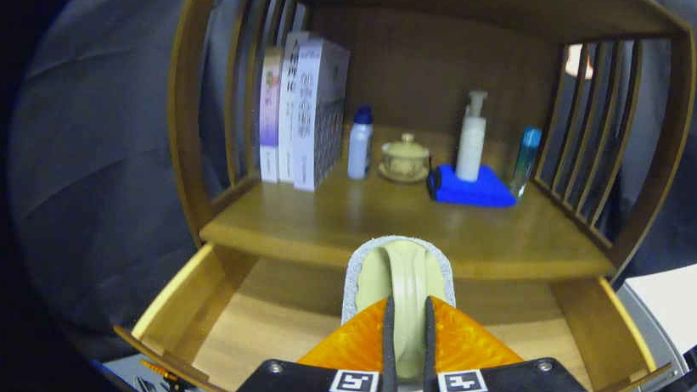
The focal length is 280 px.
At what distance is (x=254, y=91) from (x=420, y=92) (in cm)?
31.4

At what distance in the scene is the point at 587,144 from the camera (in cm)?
32.0

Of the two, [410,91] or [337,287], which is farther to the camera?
[410,91]

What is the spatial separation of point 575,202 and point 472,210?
7.30 inches

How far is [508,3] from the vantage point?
0.26 m

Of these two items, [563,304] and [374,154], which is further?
[374,154]

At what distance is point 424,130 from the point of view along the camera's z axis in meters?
0.53

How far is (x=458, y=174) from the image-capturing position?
0.47 meters

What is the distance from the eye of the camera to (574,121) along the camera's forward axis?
1.152 ft

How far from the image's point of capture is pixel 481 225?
0.35m

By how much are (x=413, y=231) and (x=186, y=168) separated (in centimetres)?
27.9

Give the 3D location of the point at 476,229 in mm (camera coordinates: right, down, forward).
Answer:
(167, 53, 338)

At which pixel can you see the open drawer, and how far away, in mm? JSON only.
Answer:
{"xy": [198, 290], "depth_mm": 275}

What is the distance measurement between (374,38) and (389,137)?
236mm

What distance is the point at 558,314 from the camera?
28.9 cm

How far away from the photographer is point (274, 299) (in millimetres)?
354

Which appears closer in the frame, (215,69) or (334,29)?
(334,29)

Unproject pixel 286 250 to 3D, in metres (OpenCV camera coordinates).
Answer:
(-0.069, 0.068, 0.295)
